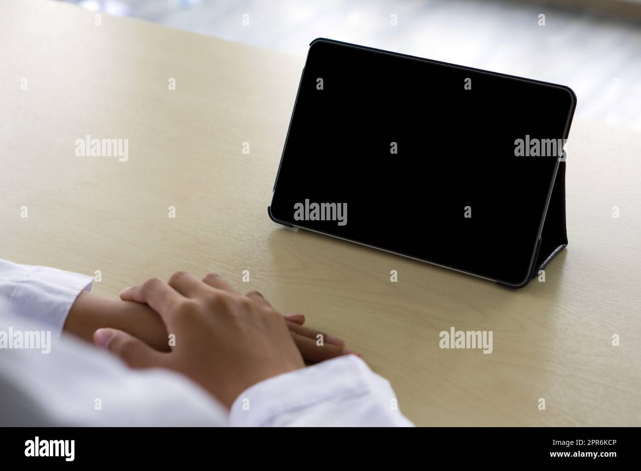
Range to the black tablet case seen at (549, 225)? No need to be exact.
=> About 89cm from the camera.
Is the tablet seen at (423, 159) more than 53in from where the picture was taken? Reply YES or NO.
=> NO
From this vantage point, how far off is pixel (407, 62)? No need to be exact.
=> Around 90cm.
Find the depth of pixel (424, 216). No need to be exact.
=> Roughly 90cm.
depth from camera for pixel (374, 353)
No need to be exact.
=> Approximately 81cm.
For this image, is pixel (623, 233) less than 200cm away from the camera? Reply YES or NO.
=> YES
